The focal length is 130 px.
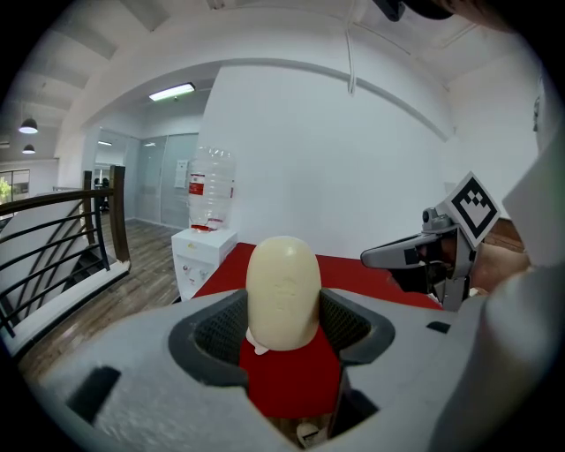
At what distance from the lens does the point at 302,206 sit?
855mm

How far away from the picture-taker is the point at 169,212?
118.48 inches

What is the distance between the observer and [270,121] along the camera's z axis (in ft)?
2.45

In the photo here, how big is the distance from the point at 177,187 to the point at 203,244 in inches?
137.58

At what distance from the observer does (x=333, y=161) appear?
793 millimetres

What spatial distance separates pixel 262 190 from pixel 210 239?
1.430ft

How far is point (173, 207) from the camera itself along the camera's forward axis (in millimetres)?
2986

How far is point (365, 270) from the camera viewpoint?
75.0 cm

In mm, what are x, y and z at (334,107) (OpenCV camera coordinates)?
(354, -824, 714)

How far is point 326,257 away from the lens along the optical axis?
0.90m

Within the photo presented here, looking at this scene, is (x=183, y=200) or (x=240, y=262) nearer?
(x=240, y=262)

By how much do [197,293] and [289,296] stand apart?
1.600 ft

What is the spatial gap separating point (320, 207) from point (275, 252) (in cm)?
81.4

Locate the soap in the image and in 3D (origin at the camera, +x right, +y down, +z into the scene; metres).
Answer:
(282, 290), at (0.000, 0.043, 0.083)

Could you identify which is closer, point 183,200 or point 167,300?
point 167,300

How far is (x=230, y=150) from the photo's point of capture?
0.79 meters

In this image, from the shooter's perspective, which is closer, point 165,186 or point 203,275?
point 203,275

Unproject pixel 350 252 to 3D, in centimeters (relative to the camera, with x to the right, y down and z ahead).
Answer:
(49.9, 20.3, 91.2)
